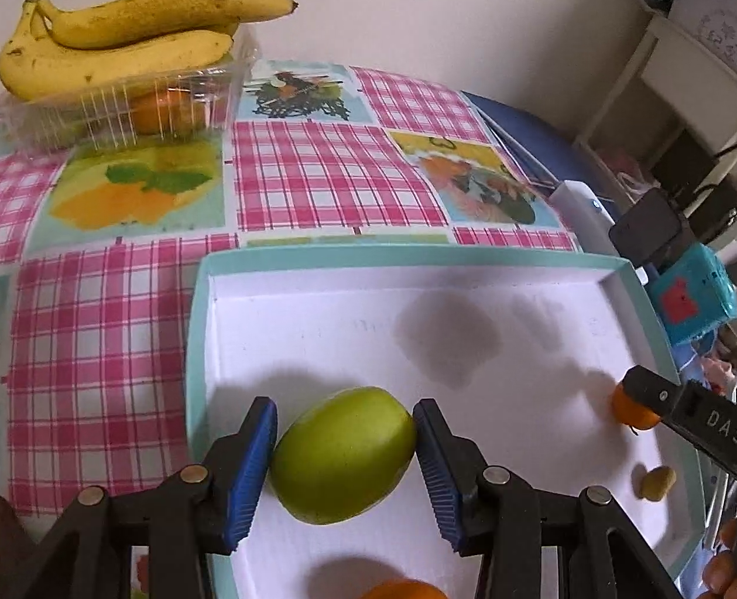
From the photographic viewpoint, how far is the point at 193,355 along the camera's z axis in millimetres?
104

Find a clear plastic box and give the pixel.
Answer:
(123, 113)

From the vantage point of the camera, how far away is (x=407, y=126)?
0.288 m

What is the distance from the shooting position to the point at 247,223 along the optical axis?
170 millimetres

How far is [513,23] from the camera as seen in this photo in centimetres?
31.3

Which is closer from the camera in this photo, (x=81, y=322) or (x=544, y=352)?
(x=81, y=322)

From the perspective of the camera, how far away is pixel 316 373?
14.2cm

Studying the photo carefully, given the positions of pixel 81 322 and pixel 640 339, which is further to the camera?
pixel 640 339

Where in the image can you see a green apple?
[343,455]

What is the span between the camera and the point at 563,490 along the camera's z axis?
0.148 m

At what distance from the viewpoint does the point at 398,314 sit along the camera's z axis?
0.553 feet

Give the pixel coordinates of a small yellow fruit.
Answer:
(655, 481)

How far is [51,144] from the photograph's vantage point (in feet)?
0.509

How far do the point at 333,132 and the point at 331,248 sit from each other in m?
0.151

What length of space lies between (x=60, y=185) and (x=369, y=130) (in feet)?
0.750

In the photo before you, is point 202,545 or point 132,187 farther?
point 132,187

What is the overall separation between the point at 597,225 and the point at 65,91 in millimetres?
393

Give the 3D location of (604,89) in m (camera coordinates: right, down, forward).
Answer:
(0.390, -0.338, 0.414)

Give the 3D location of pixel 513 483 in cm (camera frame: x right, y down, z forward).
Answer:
(3.4, 4.2, 7.0)

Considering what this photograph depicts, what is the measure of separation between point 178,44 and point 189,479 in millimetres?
232
